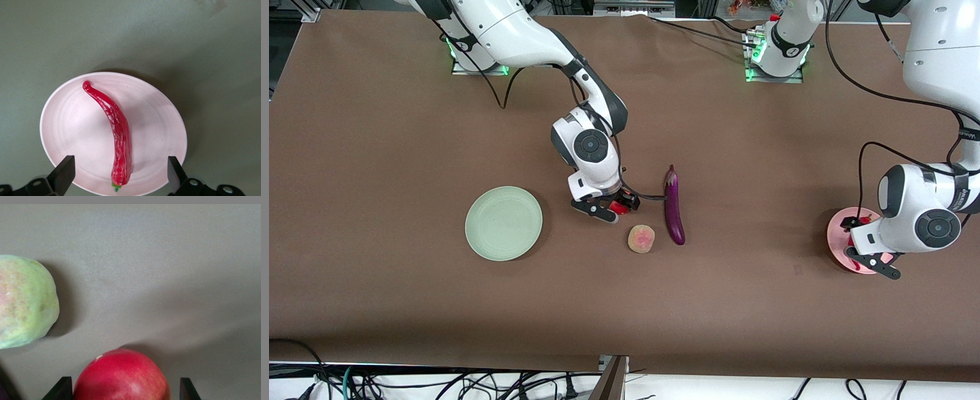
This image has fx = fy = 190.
Query: what sideways move puts the gripper in line with the pomegranate seen at column 121, row 389, in mm?
Result: left by 3 mm
Query: the depth at the pomegranate seen at column 121, row 389?
[a] 130 mm
[b] 201 mm
Result: a
